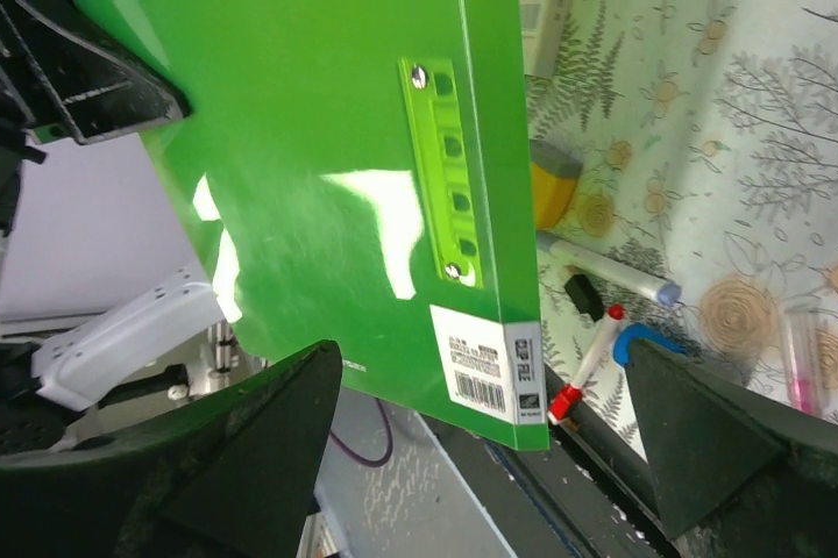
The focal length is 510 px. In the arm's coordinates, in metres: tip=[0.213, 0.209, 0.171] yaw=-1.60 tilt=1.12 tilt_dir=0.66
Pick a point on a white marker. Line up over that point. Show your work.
White marker: at (643, 284)
Going straight down, the gripper lands at: (751, 299)
Error right in the picture ~ -0.057 m
Error up in the picture ~ 0.003 m
Picture right, in the arm's axes = (cos(yaw), sin(yaw)) = (cos(-1.60), sin(-1.60)) = (-0.029, -1.000)
Picture up, in the arm's axes = (-sin(yaw), cos(yaw)) = (1.000, -0.029)
Move = error right * picture right + error up * picture up = -0.057 * (-0.029, -1.000) + 0.003 * (1.000, -0.029) = (0.005, 0.057) m
Target = tip + move = (0.213, 0.209) + (0.005, 0.057) = (0.218, 0.266) m
Length of the move = sqrt(0.005**2 + 0.057**2) = 0.057 m
Lined up already (within 0.02 m)? 0.057 >= 0.02, so no
